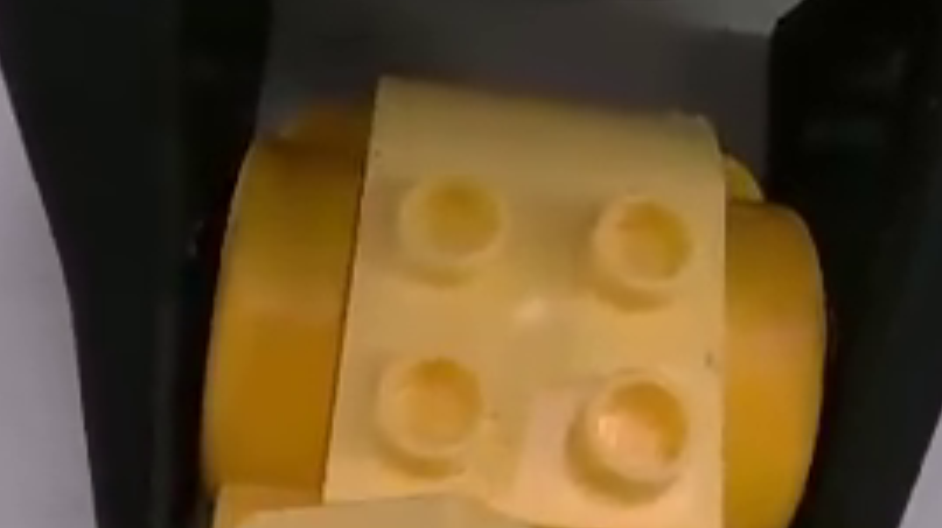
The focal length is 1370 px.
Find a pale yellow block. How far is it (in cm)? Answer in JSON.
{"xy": [530, 344], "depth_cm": 11.4}
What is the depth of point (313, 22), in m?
0.171
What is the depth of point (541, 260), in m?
0.117
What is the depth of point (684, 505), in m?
0.110
